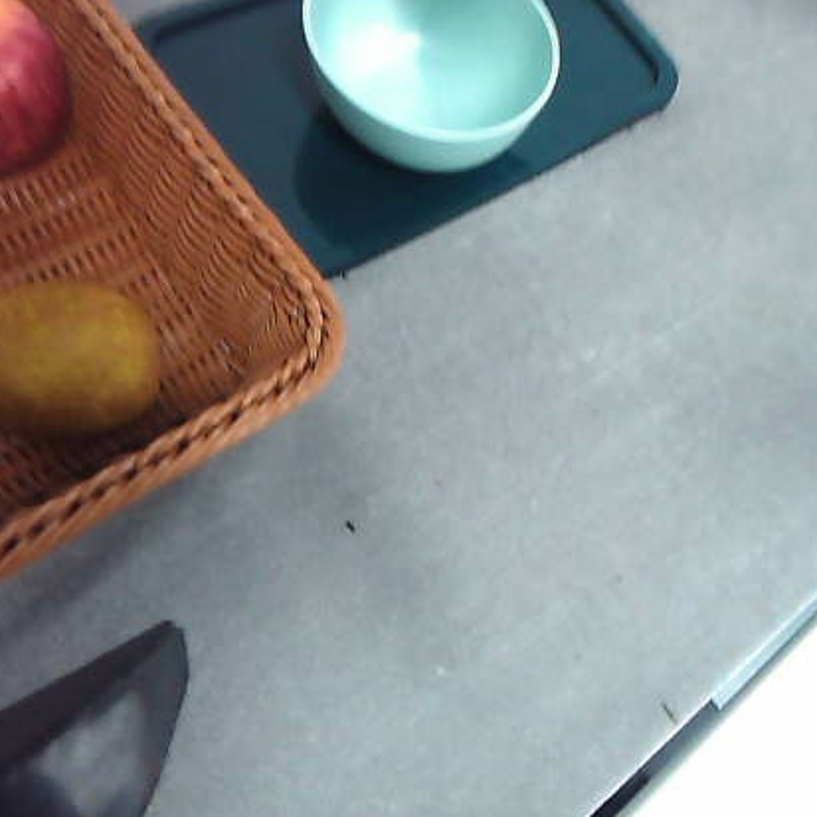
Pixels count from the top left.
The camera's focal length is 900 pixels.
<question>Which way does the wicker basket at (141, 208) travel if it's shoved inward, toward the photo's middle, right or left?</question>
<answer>Right.</answer>
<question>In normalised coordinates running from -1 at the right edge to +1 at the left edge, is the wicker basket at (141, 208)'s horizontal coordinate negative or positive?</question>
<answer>Positive.</answer>
